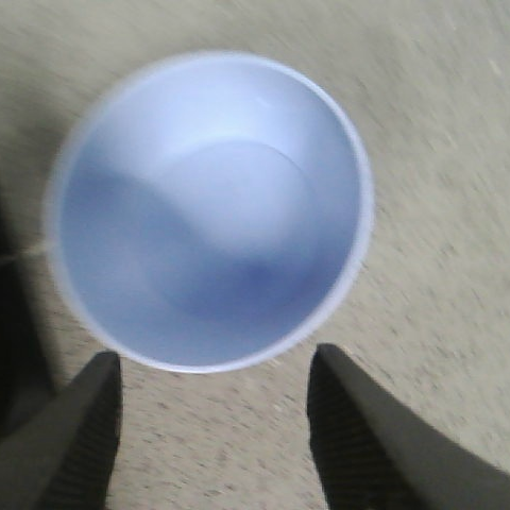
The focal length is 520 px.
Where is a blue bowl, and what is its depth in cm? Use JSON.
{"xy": [210, 207], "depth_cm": 30.2}
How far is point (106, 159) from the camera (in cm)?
27.3
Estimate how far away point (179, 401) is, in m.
0.298
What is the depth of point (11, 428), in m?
0.313
